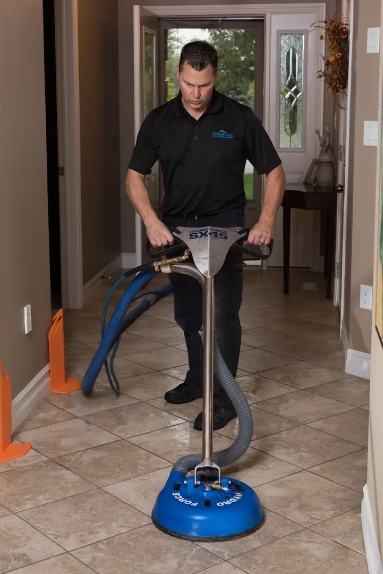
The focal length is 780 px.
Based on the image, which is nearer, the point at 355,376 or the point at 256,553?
the point at 256,553

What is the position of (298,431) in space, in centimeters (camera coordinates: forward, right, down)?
(320, 44, 59)

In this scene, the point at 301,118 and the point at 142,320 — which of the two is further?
the point at 301,118

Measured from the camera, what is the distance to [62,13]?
505 cm

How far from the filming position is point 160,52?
6883 millimetres

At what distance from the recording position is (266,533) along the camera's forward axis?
93.0 inches

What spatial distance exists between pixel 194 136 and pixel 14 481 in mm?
1489

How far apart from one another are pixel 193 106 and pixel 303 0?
156 inches

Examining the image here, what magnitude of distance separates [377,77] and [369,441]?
1.98 metres

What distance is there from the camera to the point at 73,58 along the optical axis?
5.16 metres

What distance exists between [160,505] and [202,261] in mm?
758

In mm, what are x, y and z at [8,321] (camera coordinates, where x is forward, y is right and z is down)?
(3188, -748, 140)

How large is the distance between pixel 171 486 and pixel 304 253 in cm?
468

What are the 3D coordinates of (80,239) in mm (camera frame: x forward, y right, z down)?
(5434, -774, -328)

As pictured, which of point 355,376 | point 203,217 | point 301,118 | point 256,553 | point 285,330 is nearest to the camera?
point 256,553

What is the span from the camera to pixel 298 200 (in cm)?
595

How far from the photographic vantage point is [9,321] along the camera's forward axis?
319 centimetres

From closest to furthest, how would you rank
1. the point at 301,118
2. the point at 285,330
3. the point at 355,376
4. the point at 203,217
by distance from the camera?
the point at 203,217 < the point at 355,376 < the point at 285,330 < the point at 301,118

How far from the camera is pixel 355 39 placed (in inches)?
158

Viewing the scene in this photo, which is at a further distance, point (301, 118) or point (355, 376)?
point (301, 118)

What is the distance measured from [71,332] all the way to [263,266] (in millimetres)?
2530

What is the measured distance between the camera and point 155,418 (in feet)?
11.0

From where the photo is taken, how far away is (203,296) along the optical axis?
2.42 meters
